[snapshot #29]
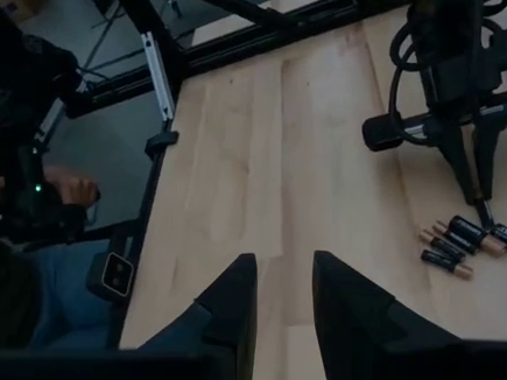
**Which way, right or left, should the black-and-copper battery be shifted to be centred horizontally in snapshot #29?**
left

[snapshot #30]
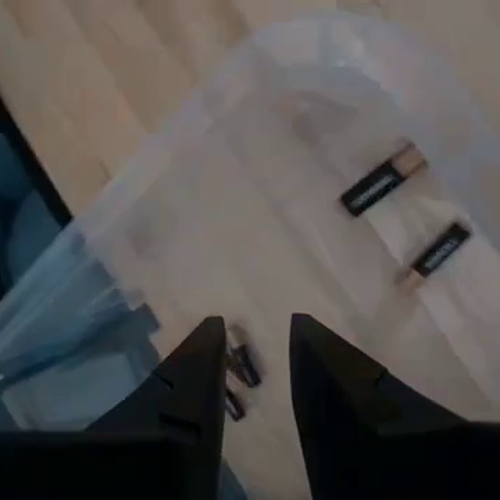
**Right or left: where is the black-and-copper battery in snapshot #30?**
right

